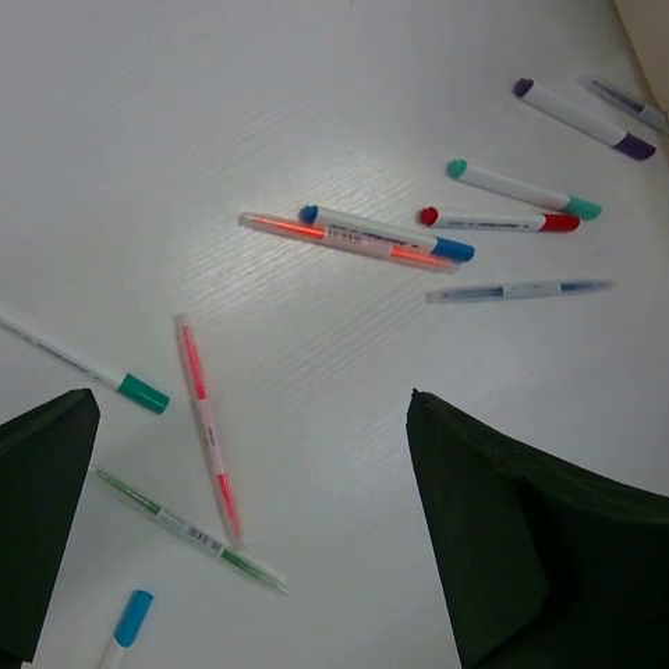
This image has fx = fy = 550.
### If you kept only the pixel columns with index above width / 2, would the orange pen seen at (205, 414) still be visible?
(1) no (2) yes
1

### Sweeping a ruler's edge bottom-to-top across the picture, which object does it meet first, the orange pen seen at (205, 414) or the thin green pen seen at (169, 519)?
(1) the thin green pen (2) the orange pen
1

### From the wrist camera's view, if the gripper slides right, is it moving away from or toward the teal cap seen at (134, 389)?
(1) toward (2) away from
2

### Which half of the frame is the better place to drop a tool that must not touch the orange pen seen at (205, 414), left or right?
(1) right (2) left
1

